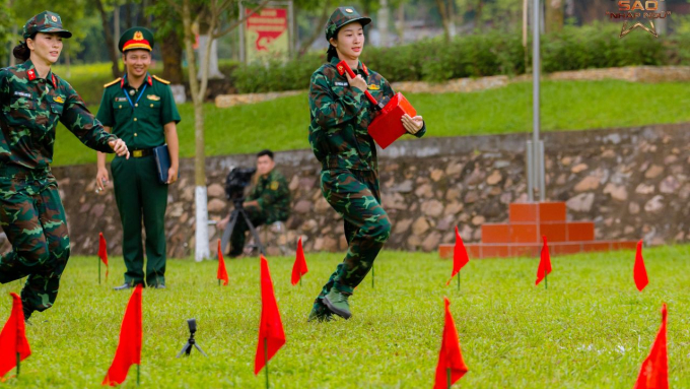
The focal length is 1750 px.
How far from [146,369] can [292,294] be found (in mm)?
6686

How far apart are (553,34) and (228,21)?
916 cm

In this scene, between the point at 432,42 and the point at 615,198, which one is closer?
the point at 615,198

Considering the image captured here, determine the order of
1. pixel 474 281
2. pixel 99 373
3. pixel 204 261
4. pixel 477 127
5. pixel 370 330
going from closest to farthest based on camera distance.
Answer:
pixel 99 373, pixel 370 330, pixel 474 281, pixel 204 261, pixel 477 127

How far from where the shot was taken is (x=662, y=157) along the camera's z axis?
2757cm

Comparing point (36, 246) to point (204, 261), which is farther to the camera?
point (204, 261)

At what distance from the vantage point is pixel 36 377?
8861 millimetres

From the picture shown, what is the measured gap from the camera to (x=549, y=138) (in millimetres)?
29324

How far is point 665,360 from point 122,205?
1046cm

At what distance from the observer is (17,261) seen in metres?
11.5

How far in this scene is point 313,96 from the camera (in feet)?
38.7

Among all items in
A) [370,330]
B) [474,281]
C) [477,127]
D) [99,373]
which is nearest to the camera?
[99,373]

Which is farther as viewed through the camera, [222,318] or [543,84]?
[543,84]

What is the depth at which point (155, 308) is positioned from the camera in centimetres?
1368

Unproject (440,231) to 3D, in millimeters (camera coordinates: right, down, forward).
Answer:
(1609, 613, 29298)

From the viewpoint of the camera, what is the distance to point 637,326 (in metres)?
11.7

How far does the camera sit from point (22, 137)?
11723mm

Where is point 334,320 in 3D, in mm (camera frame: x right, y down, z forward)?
(-74, 870, 12064)

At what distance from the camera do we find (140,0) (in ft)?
122

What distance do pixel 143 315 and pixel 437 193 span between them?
56.7 feet

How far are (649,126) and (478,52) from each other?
904 centimetres

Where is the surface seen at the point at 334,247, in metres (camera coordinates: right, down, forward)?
(-0.19, 0.92, 30.43)

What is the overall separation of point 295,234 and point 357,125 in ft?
63.5
